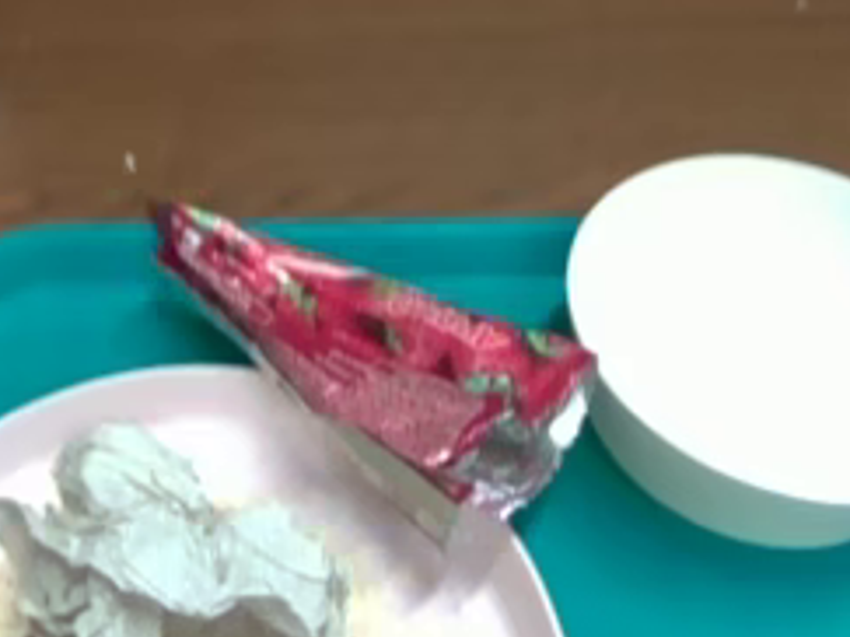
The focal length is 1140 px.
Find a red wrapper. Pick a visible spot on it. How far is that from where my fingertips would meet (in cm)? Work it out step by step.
Where the fingertips would meet: pixel (316, 553), depth ≈ 9.5 cm
Red wrapper: pixel (452, 386), depth ≈ 28.2 cm
Ahead = object depth − fingertip depth = 28.2 − 9.5 = 18.7 cm
Right of the fingertips ≈ 3.2 cm
Down from the fingertips ≈ 2.5 cm
Distance = √(ahead² + right² + down²) = √(18.7² + 3.2² + 2.5²) = 19.1 cm
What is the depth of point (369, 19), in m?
0.485
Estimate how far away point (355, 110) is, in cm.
44.1
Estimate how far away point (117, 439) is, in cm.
28.1
